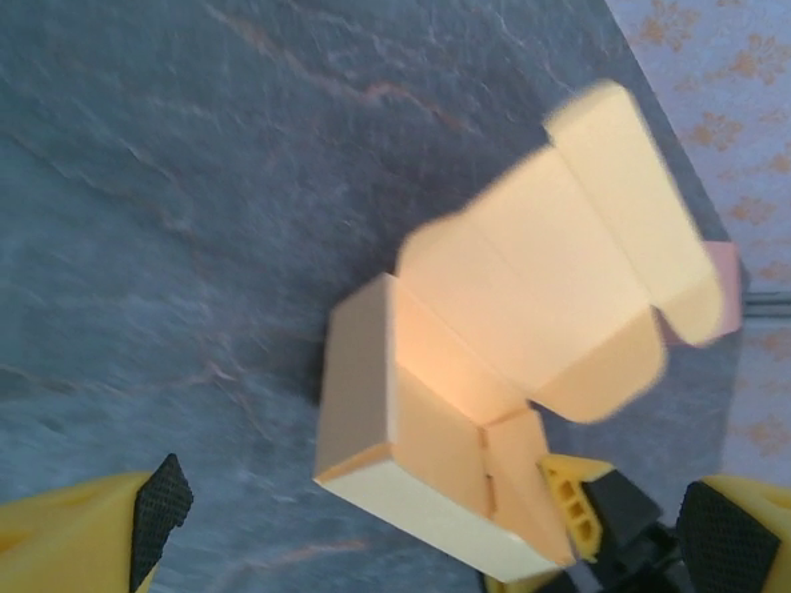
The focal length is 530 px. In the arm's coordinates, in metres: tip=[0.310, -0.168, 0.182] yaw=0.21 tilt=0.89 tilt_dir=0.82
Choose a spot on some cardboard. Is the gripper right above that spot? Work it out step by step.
Cardboard: pixel (526, 297)
Going straight down, the gripper lands at: (137, 396)
Gap right in the image ≈ 0.168 m
Gap up in the image ≈ 0.039 m
Image right, in the arm's axes = (cos(yaw), sin(yaw)) = (cos(0.21), sin(0.21)) = (0.978, 0.208)
Image up, in the arm's axes = (-sin(yaw), cos(yaw)) = (-0.208, 0.978)
Move = gap right · image right + gap up · image up = 0.168 · (0.978, 0.208) + 0.039 · (-0.208, 0.978) = (0.156, 0.073) m
Goal = tip + move = (0.310, -0.168) + (0.156, 0.073) = (0.466, -0.095) m
Length of the move = √(0.156² + 0.073²) = 0.172 m
Lined up (within 0.02 m)? 0.172 ≥ 0.02, so no
